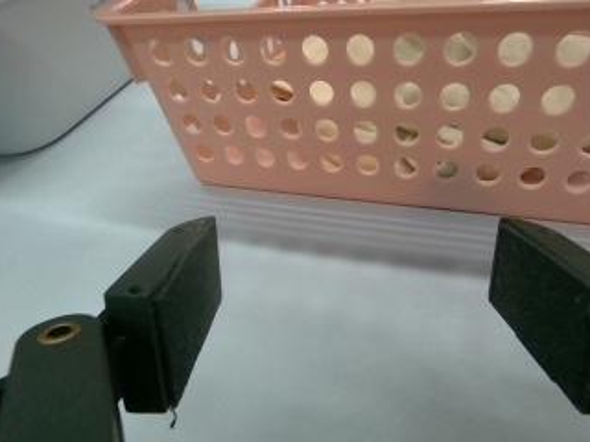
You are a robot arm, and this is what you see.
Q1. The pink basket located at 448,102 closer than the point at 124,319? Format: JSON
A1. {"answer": false}

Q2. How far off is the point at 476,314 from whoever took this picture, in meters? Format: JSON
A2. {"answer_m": 0.128}

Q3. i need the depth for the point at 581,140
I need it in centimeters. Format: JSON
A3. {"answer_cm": 12.0}

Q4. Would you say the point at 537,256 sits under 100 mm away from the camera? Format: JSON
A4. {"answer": true}

